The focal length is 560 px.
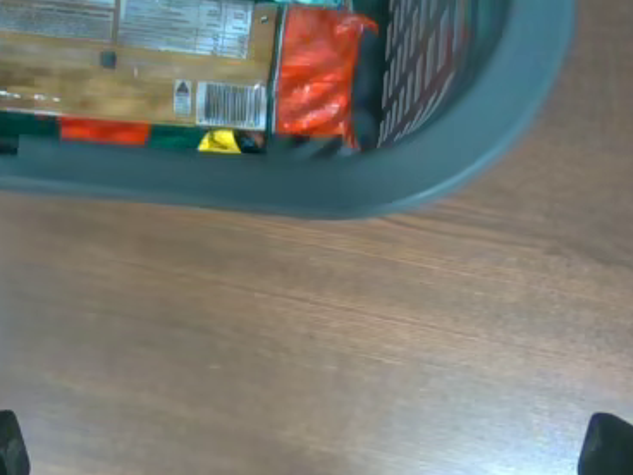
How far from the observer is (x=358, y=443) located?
0.42 m

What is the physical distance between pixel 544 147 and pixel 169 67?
0.28 metres

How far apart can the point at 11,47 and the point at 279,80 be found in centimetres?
16.7

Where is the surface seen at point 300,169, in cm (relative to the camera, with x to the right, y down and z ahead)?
(-0.5, -1.9, 15.7)

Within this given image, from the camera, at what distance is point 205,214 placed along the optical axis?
0.44 meters

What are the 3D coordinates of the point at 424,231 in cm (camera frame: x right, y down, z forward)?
(8.2, -0.5, 43.2)

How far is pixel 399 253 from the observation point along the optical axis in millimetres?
431

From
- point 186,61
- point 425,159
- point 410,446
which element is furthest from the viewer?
point 410,446

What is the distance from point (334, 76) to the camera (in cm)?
34.6

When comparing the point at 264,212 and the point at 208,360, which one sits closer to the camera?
the point at 264,212

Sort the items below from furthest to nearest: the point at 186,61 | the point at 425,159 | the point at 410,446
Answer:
the point at 410,446
the point at 186,61
the point at 425,159

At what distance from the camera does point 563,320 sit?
42.1cm

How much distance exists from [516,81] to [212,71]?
0.757 feet

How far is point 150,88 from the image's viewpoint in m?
0.35

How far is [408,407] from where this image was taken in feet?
1.38

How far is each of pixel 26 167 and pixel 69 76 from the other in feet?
0.70

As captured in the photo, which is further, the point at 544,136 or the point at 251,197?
the point at 544,136

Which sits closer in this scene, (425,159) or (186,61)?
(425,159)

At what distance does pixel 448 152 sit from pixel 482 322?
0.29m

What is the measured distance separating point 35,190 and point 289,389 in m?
0.30

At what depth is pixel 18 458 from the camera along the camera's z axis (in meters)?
0.09

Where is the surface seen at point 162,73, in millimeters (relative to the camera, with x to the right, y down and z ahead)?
(-96, -102, 344)

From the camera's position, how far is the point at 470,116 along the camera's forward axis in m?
0.16
